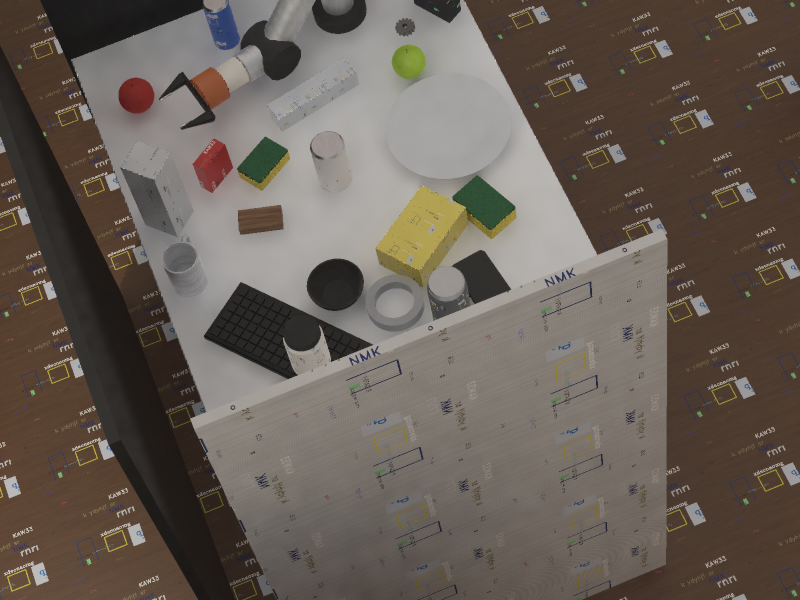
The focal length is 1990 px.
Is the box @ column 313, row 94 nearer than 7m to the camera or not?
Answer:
yes
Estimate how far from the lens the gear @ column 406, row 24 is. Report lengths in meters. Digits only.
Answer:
4.02
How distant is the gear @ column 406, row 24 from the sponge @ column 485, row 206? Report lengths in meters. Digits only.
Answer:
0.49
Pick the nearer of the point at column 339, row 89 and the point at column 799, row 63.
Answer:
point at column 339, row 89
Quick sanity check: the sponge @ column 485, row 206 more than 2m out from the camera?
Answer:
yes
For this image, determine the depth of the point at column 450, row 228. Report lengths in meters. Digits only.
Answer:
3.72
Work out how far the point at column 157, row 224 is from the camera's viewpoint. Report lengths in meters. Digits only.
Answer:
3.84
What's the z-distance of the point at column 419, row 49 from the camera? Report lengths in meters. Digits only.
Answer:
3.93
